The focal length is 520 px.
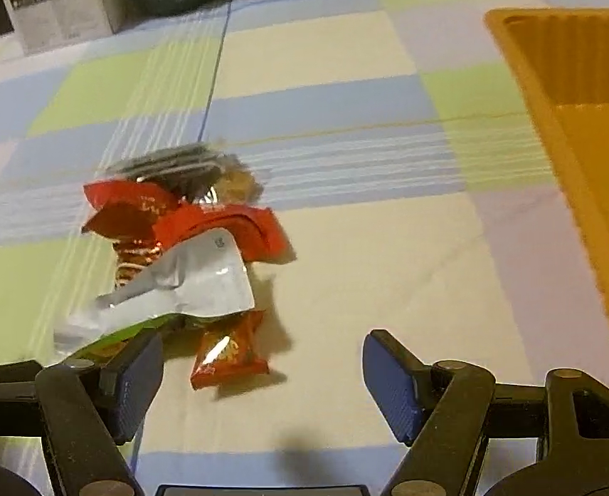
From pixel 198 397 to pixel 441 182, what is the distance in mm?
182

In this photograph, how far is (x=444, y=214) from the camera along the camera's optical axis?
0.286 metres

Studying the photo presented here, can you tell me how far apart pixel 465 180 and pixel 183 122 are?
225mm

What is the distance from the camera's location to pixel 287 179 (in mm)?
331

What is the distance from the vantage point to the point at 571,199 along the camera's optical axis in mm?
191

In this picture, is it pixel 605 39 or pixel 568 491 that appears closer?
pixel 568 491

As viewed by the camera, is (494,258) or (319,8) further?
(319,8)

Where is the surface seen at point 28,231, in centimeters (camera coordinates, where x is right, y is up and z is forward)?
(-19.0, 1.0, 33.4)

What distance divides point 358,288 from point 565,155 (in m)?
0.117

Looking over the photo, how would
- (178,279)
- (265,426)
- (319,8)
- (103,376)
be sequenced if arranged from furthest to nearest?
1. (319,8)
2. (178,279)
3. (265,426)
4. (103,376)

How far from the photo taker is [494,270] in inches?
9.97

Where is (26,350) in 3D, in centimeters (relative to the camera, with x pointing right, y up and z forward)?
(-15.0, -5.8, 26.0)

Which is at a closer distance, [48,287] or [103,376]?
[103,376]

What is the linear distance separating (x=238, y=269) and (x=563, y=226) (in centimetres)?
17.2

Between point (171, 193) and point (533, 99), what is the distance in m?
0.216

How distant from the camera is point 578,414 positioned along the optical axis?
82 mm

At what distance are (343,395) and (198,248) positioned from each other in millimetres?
97

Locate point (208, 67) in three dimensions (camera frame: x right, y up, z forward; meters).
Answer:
(-0.088, 0.168, 0.474)

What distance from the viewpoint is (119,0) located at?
585 mm

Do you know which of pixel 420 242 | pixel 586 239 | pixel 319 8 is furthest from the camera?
pixel 319 8

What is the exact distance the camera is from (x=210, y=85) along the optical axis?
1.460 ft

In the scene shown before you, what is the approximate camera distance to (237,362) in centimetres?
22.3

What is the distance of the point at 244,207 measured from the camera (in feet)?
0.976
